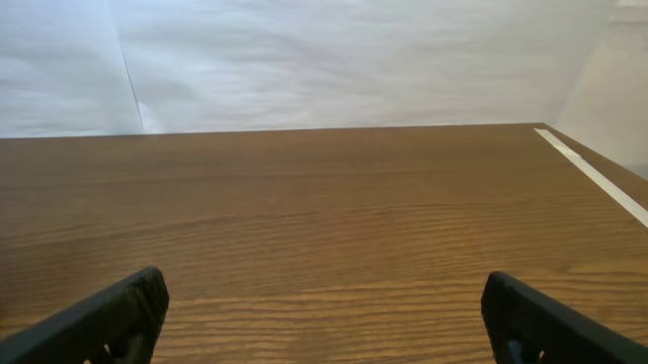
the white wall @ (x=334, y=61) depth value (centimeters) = 57.9
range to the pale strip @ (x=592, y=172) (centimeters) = 53.2
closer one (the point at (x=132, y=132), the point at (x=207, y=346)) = point at (x=207, y=346)
